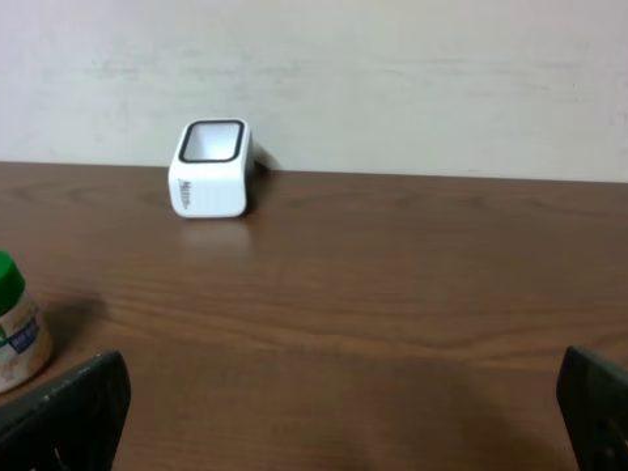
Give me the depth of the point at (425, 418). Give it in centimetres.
About 27.3 cm from the camera.
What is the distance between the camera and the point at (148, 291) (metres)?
About 0.401 m from the camera.
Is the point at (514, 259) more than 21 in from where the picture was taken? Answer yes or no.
No.
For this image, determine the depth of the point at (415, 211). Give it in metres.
About 0.507 m from the camera.
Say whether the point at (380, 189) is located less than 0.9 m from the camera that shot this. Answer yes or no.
Yes.
